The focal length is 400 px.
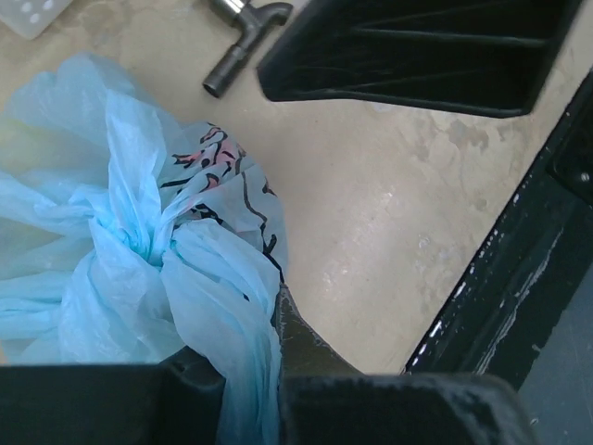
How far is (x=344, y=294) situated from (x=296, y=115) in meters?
0.169

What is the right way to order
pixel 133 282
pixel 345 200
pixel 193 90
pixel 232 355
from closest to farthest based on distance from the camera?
pixel 232 355 < pixel 133 282 < pixel 193 90 < pixel 345 200

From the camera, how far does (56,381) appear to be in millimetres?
33

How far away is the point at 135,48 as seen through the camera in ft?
1.093

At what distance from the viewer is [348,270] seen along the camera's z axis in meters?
0.368

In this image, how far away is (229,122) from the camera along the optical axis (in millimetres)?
349

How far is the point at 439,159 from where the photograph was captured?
0.395 m

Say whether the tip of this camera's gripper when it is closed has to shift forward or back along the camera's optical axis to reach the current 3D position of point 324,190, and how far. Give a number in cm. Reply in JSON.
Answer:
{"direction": "forward", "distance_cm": 21.8}

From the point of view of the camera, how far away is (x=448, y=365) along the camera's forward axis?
14.98 inches

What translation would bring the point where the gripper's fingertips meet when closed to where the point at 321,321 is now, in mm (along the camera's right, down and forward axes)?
(32, 64, 212)

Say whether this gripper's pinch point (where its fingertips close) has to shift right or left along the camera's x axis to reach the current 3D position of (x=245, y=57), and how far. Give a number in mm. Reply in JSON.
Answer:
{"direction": "left", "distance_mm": 34}

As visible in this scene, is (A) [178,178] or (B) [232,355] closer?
(B) [232,355]

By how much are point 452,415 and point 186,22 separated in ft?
1.249

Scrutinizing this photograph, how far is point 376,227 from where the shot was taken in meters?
0.376

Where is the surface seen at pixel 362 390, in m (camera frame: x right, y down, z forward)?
(0.005, 0.014, 0.033)

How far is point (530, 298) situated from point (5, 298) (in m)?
0.439

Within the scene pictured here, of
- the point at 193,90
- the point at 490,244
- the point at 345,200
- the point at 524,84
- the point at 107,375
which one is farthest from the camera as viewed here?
the point at 490,244

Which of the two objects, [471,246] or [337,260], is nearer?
[337,260]

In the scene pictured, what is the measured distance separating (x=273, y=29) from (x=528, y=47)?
30.0 cm

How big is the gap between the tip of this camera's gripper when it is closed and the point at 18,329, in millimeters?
147

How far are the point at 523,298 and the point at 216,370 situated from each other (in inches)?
16.24

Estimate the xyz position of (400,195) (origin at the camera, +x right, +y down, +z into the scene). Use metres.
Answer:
(0.100, -0.026, 0.383)

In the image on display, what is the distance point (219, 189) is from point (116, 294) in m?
0.059

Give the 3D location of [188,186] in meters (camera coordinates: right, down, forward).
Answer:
(-0.045, -0.015, 0.165)

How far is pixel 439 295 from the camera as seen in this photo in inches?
15.28

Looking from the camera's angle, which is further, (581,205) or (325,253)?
(581,205)

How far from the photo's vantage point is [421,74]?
0.117 m
